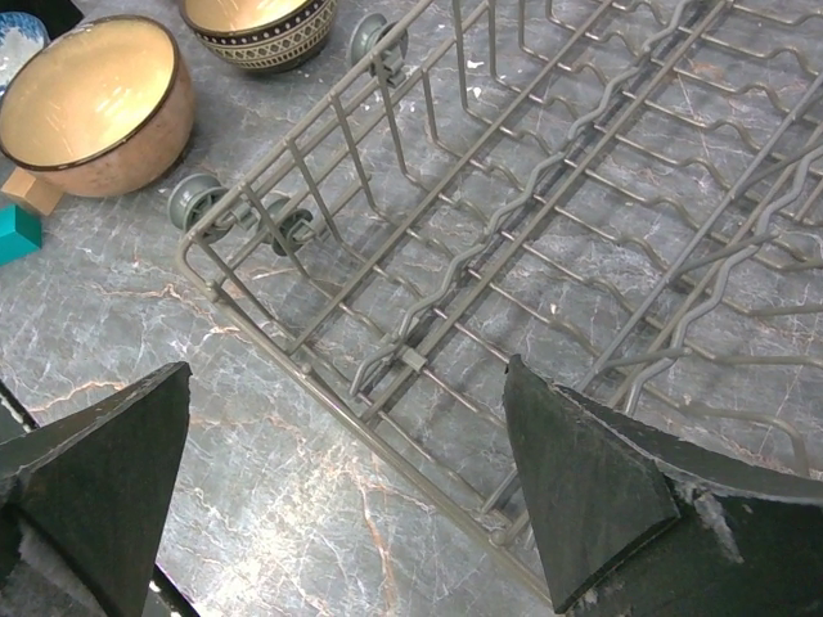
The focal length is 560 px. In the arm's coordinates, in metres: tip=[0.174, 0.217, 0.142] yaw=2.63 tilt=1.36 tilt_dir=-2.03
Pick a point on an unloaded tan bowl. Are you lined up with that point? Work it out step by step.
Unloaded tan bowl: pixel (95, 115)
Going straight down, the gripper lands at: (415, 467)
Error right in the image: about -0.213 m
Error up in the image: about 0.250 m
Image right, in the arm's axes = (cos(yaw), sin(yaw)) = (cos(2.63), sin(2.63)) = (-0.872, 0.490)
Image up, in the arm's axes = (-sin(yaw), cos(yaw)) = (-0.490, -0.872)
Move = error right * image right + error up * image up = -0.213 * (-0.872, 0.490) + 0.250 * (-0.490, -0.872) = (0.063, -0.322) m
Target = tip + move = (0.174, 0.217) + (0.063, -0.322) = (0.237, -0.105) m
Length of the move = sqrt(0.063^2 + (-0.322)^2) = 0.328 m
Lined up (within 0.02 m)? 0.328 >= 0.02, so no
